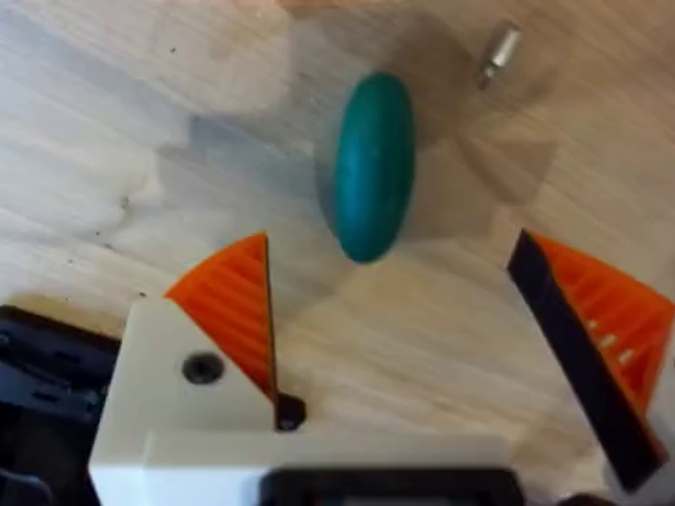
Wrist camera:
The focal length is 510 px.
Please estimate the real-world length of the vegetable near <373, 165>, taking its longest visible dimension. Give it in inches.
3.3 inches

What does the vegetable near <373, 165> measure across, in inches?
1.3 inches

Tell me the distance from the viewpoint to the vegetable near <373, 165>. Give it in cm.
21.2 centimetres

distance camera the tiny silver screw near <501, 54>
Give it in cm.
21.7 centimetres

